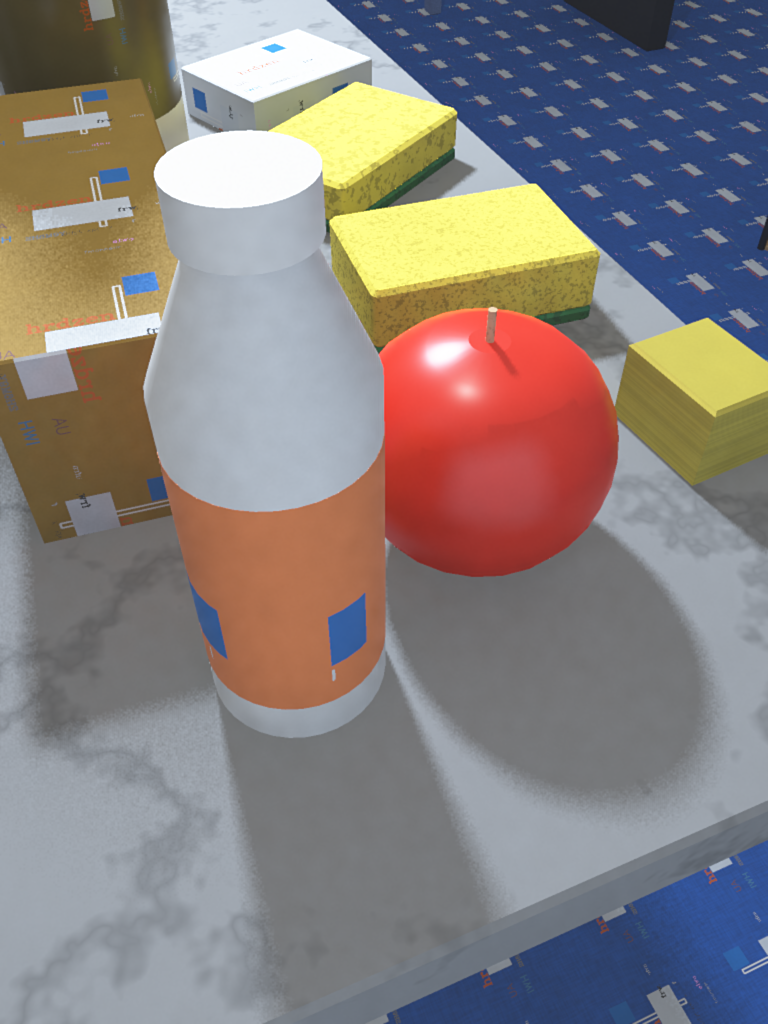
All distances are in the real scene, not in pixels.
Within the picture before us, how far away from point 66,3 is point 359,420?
1.046 feet

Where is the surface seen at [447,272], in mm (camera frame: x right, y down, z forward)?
(25, -96, 364)

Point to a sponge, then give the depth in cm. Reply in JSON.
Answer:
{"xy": [463, 260], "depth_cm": 37.1}

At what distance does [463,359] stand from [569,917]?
0.15m

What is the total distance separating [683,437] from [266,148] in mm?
202

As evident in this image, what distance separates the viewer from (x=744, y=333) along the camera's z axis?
6.498 feet

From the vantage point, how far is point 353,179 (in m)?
0.43

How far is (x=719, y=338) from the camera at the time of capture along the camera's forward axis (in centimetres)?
33.0

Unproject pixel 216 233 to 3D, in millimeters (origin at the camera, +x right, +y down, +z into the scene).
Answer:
(-29, -48, 157)

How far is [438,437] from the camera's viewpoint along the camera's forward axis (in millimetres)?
247

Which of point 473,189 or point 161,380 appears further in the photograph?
point 473,189

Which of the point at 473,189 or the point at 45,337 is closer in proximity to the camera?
the point at 45,337

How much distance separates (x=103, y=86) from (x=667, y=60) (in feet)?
10.39

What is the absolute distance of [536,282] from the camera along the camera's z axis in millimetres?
375

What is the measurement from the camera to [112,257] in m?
0.29

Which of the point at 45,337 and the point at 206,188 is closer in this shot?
the point at 206,188

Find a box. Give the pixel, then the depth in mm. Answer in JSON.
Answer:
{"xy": [270, 81], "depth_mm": 513}

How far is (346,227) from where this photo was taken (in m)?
0.39

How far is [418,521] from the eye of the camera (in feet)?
0.85
